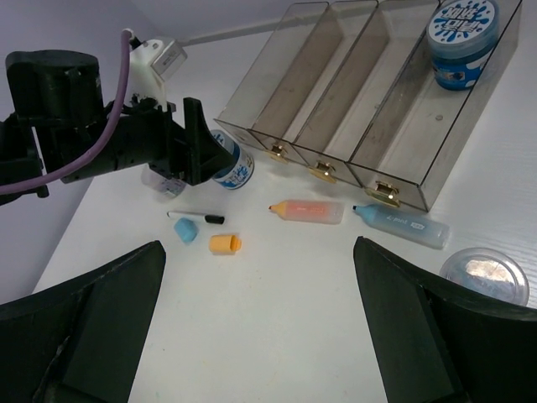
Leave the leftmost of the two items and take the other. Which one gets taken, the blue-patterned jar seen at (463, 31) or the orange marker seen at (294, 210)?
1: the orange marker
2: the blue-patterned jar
2
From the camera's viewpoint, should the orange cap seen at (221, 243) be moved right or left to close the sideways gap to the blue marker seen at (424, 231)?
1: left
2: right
2
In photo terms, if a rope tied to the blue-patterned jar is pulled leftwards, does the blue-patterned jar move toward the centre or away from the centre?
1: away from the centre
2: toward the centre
2
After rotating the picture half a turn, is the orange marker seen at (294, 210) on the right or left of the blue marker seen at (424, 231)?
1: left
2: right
2
